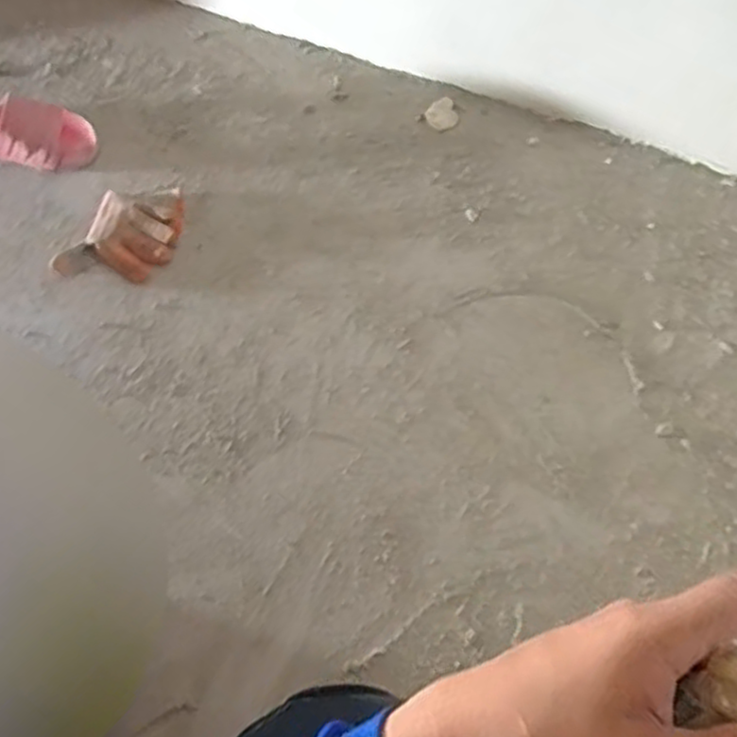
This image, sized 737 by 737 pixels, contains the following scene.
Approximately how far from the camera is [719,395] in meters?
0.912

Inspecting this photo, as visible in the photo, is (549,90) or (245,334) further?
(549,90)

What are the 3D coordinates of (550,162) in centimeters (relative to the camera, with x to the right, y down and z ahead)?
(26.1, -29.9, 106.5)

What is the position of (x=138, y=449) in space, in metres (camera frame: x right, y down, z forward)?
(-0.268, 0.093, 0.845)

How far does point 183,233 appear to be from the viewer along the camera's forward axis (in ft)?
3.221

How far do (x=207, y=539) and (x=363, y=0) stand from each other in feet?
2.727

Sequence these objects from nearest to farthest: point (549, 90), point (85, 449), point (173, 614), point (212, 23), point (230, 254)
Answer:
point (173, 614) < point (85, 449) < point (230, 254) < point (549, 90) < point (212, 23)

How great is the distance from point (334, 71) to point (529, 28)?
12.07 inches

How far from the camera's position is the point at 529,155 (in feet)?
3.507

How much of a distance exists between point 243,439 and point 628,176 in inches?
25.82

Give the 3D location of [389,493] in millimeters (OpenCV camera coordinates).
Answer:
(22, 137, 835)

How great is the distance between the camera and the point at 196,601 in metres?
0.784

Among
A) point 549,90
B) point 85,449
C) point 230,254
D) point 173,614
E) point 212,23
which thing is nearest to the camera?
point 173,614

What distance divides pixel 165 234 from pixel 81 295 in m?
0.139

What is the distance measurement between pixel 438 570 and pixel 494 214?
19.03 inches

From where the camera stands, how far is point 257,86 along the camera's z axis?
1.131 metres

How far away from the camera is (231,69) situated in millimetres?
1144

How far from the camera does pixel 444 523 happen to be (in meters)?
0.827

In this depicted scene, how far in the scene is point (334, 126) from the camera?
1.089 meters

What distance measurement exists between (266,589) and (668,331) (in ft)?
1.885

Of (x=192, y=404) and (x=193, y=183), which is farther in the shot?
(x=193, y=183)

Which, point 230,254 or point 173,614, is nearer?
point 173,614

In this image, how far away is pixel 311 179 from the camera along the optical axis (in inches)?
41.35
